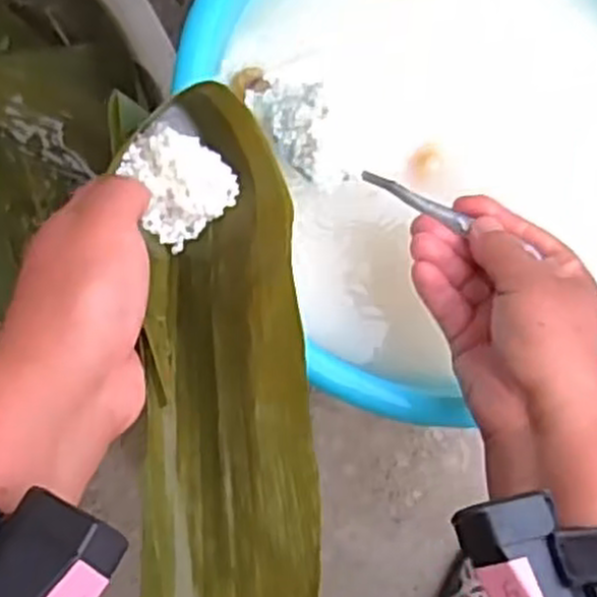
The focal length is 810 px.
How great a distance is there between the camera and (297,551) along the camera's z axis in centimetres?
32.7

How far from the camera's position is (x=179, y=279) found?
0.387m

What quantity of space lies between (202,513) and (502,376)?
159 millimetres

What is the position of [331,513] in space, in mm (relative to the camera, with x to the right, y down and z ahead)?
(29, 197, 725)

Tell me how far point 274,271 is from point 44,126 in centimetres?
37.1

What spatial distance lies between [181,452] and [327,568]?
42.3 centimetres

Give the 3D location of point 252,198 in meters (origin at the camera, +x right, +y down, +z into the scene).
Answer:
(-0.023, -0.046, 0.384)

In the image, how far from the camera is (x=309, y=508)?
1.088 feet

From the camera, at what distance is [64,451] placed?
0.915ft

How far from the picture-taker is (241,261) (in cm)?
37.1

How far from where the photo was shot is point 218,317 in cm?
36.6

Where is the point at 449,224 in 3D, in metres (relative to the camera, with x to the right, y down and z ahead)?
(0.079, -0.038, 0.450)

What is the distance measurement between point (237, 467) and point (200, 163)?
0.141 m

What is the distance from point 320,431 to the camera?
736 millimetres

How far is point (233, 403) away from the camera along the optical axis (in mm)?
350

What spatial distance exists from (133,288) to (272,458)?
3.74 inches

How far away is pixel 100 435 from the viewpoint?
29.8 cm
